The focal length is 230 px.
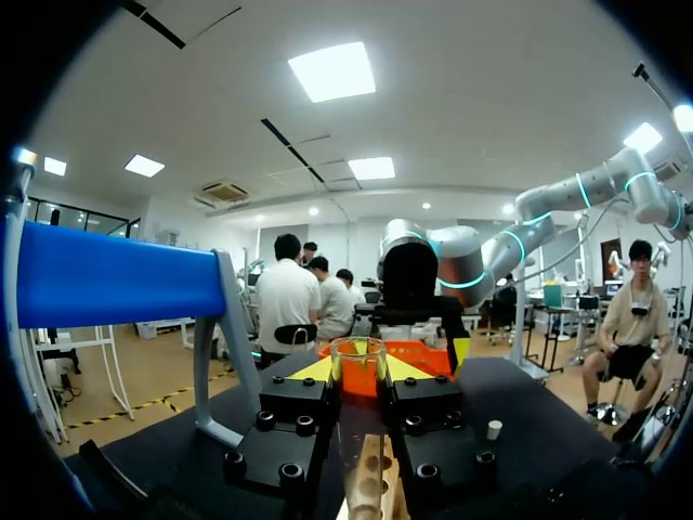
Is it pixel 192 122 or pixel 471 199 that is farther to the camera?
pixel 471 199

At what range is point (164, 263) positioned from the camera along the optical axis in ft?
0.487

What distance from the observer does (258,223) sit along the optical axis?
546.6 centimetres

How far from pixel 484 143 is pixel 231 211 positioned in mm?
4729

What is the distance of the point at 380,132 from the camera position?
221.3cm

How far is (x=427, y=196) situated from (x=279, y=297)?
11.054 feet

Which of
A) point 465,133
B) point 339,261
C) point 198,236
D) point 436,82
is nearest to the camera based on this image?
point 436,82

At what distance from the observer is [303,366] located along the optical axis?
58.7 centimetres

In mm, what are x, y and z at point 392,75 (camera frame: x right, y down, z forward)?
(281, -1590, 1345)

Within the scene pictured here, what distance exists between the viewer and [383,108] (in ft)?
5.919

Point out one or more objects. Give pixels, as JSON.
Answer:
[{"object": "test tube", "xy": [357, 365]}]

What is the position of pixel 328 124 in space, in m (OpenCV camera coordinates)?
(-0.306, -1.544, 2.045)

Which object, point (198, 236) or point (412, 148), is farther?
point (198, 236)

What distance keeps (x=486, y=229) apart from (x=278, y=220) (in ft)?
16.743

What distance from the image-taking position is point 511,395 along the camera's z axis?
349mm

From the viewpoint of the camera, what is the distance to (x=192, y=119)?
151.3cm

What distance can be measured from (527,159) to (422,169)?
5.292 ft

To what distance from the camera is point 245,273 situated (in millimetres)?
2880
